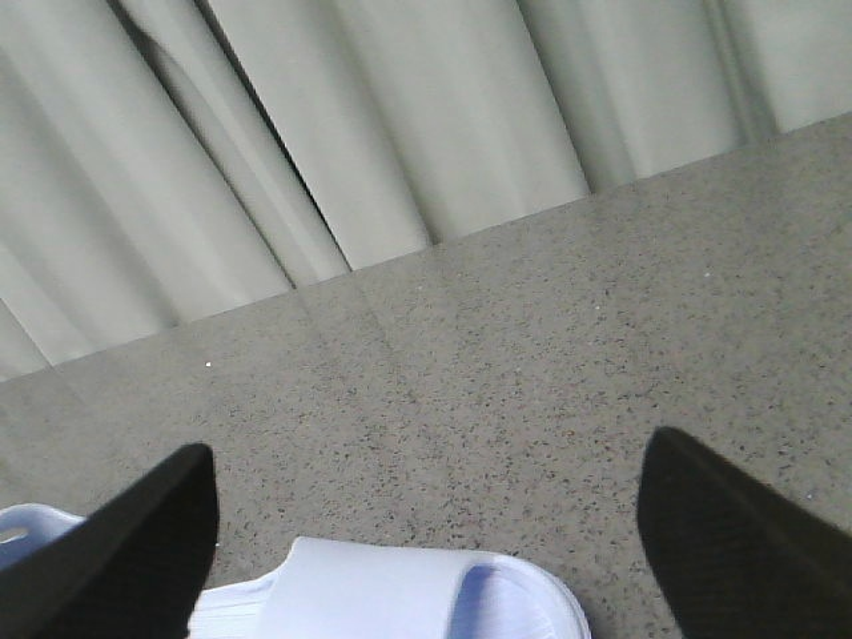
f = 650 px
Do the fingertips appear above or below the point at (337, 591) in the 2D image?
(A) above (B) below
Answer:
(A) above
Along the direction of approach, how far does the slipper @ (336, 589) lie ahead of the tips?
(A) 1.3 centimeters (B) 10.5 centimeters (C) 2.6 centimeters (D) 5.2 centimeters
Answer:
(B) 10.5 centimeters
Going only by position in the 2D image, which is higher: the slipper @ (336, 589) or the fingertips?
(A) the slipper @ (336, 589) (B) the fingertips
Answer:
(B) the fingertips
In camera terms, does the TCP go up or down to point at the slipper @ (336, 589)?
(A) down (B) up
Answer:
(A) down
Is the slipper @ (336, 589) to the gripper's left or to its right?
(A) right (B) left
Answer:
(B) left
